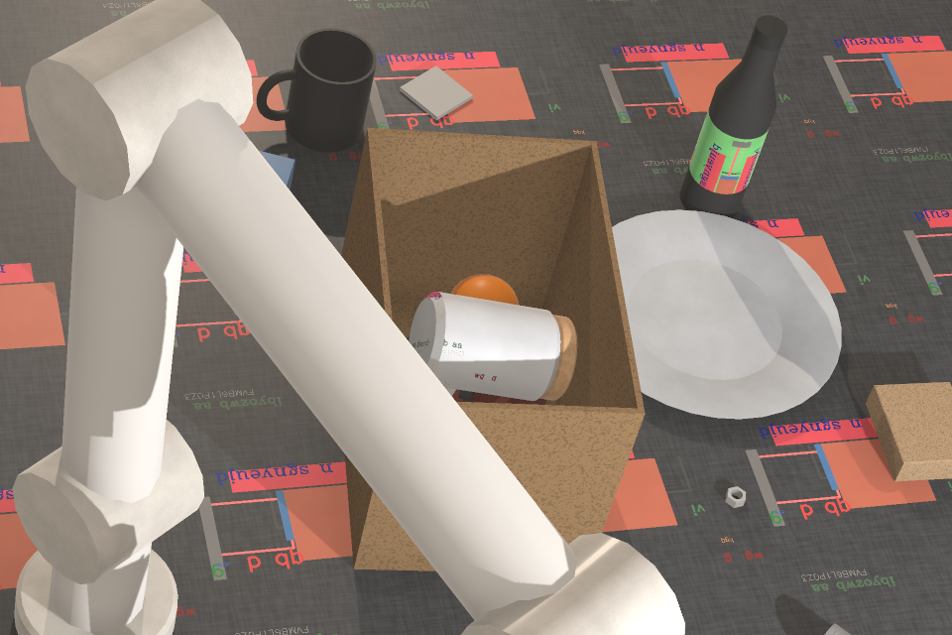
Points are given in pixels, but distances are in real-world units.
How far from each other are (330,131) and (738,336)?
43.3 centimetres

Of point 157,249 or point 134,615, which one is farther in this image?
point 134,615

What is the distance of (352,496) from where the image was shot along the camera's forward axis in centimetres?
210.4

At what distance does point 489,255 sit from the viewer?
224.2cm

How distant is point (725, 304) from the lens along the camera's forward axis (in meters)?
2.351

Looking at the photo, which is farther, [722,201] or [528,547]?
[722,201]

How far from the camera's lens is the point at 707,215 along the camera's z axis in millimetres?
2409

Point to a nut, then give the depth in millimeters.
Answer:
(738,493), 2202 millimeters

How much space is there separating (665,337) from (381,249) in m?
0.390

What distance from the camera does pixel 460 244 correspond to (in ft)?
7.306

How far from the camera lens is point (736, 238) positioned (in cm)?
240.0

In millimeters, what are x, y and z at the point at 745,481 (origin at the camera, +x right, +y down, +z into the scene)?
(240, 146, 2218)

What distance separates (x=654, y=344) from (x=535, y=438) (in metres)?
0.361

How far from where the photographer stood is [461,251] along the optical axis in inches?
87.95

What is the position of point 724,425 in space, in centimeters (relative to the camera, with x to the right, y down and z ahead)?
(22.5, 9.7, 225.7)

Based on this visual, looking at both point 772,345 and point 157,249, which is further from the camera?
point 772,345

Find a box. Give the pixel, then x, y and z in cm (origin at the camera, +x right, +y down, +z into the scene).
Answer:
[914, 429], at (39.7, 10.1, 225.7)

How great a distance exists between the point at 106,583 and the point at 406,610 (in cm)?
27.6

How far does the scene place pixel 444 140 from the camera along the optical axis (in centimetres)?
212.4
